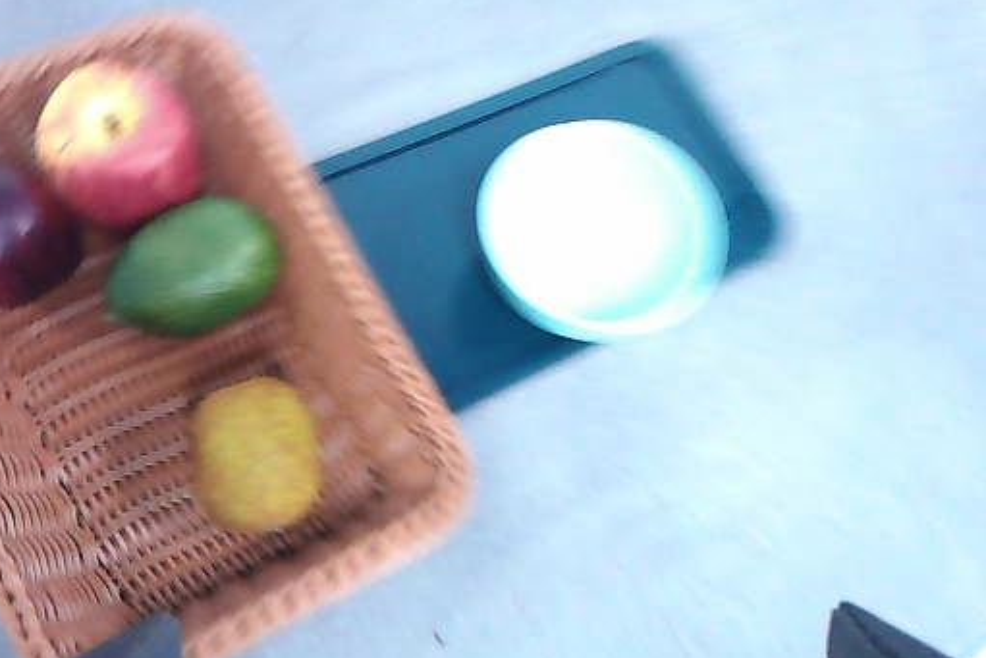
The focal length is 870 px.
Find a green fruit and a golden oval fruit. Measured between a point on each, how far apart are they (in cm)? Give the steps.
Green fruit: pixel (193, 263), depth ≈ 40.2 cm
Golden oval fruit: pixel (257, 456), depth ≈ 38.5 cm
Gap in the image plane ≈ 9.4 cm
Depth gap = 40.2 - 38.5 = 1.7 cm
Total distance = √(gap in the image plane² + depth gap²) = √(9.4² + 1.7²) = 9.6 cm
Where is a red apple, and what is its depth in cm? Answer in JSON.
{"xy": [118, 139], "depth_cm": 39.4}
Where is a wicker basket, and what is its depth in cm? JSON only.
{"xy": [51, 520], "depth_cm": 39.1}
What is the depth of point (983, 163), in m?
0.589
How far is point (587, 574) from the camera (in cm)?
45.4
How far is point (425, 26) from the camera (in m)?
0.538
